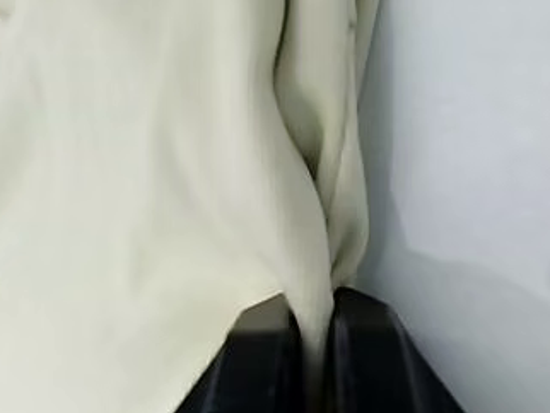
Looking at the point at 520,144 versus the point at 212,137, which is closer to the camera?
the point at 520,144

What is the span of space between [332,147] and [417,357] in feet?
0.14

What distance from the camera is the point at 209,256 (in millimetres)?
106

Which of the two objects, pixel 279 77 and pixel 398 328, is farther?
pixel 279 77

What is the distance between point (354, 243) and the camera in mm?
92

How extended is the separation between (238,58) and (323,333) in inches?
2.16

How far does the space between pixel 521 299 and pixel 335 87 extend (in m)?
0.05

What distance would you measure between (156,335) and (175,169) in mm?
35

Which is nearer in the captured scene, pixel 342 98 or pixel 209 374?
pixel 209 374

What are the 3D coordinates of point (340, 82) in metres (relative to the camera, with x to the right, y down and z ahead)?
(0.012, -0.022, 0.100)

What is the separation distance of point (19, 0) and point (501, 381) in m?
0.21

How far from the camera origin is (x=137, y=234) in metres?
0.12

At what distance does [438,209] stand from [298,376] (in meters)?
0.04

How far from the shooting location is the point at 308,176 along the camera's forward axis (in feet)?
0.32

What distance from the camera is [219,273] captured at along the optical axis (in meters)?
0.10

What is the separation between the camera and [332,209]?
0.09 meters

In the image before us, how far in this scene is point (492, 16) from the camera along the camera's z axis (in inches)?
3.55

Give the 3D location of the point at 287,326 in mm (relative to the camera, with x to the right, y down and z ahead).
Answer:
(2, 18, 78)

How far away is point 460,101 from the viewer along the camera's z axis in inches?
3.55

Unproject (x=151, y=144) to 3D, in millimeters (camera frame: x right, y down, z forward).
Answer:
(-26, -13, 123)

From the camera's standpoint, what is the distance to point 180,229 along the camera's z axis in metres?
0.11
